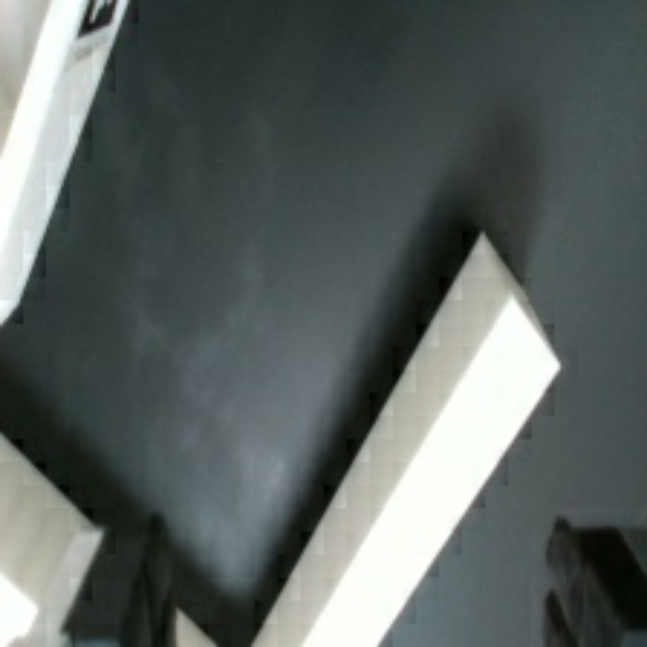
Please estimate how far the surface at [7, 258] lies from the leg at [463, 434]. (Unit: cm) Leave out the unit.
13.6
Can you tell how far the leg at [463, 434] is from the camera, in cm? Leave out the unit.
13.7
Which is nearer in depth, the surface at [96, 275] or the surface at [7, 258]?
surface at [7, 258]
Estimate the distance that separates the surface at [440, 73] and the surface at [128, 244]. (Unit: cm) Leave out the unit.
10.8
